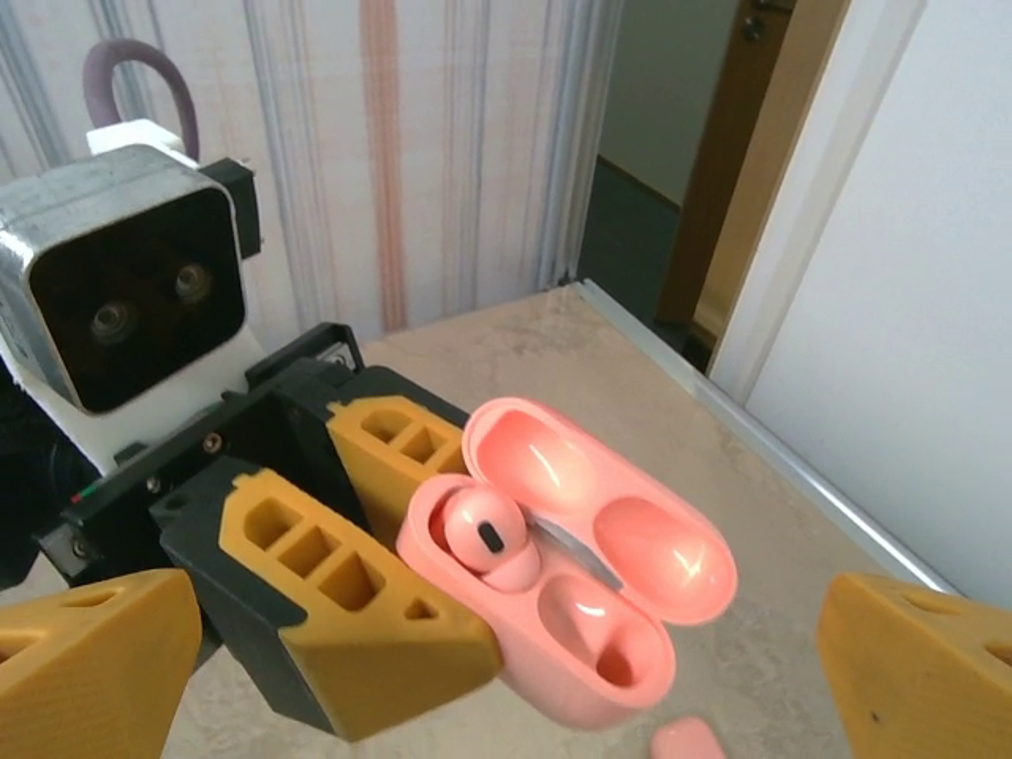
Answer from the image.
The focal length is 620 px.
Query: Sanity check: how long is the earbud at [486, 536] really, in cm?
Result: 2.1 cm
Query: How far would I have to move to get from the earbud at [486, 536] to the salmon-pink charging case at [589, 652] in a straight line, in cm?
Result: 2.9 cm
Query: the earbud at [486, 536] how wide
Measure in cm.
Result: 1.5 cm
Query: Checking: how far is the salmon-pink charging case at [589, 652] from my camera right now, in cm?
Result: 11.5 cm
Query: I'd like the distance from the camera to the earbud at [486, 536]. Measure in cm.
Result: 11.6 cm
